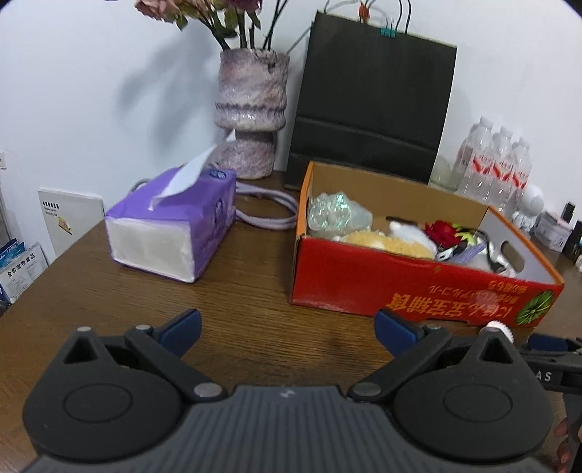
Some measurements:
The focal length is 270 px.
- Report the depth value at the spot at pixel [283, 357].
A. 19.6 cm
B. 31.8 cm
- A
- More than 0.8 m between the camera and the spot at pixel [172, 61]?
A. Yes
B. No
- B
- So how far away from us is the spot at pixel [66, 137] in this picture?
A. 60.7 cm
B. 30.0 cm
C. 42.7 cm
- A
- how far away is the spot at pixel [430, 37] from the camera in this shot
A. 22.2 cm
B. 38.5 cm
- B
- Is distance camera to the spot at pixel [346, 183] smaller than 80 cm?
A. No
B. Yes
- B
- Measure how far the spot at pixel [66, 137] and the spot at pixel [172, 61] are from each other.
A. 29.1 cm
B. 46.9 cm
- B
